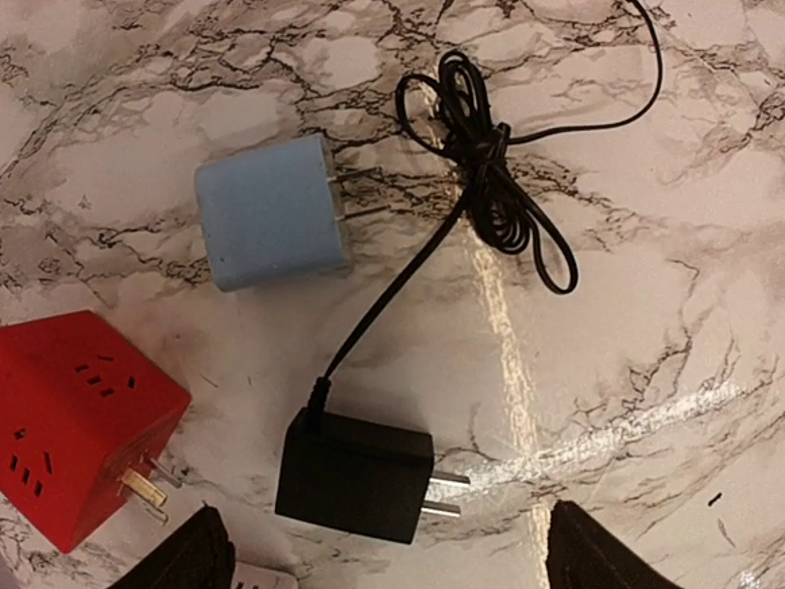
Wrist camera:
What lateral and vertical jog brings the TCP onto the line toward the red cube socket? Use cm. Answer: 9.3 to the left, 1.1 up
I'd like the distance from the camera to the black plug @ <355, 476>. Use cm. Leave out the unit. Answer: 13.9
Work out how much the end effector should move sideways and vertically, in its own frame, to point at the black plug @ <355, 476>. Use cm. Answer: 1.0 to the left, 2.3 down
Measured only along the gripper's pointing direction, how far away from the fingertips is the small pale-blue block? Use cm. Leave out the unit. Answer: 6.7
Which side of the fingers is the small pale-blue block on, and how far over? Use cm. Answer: 3.6 to the left
